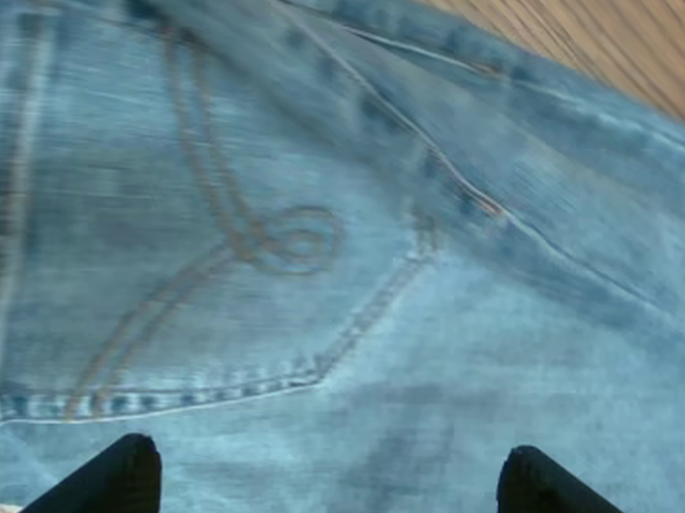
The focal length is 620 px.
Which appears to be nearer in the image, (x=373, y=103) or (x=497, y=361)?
(x=373, y=103)

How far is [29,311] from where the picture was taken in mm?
191

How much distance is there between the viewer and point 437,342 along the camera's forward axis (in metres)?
0.25

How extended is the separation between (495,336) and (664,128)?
10.8cm

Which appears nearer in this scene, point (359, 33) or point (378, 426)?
point (359, 33)

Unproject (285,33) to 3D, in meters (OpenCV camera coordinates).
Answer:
(-0.018, -0.072, 0.199)

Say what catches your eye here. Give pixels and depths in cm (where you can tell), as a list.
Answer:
- back pocket (161,231)
- jeans (487,287): 24.9 cm

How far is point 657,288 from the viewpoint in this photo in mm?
266

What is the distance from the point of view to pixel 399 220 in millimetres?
230

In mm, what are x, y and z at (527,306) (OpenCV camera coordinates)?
(76, 20, 256)

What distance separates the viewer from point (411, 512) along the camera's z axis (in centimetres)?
26.7

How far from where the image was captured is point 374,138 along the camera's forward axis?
0.22 meters

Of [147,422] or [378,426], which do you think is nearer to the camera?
[147,422]

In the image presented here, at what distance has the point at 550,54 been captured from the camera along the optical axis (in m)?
0.23

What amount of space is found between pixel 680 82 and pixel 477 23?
91 millimetres

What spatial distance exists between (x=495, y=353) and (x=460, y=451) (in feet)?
0.15

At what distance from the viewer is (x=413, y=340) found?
0.25m

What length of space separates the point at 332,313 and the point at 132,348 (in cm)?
7.3
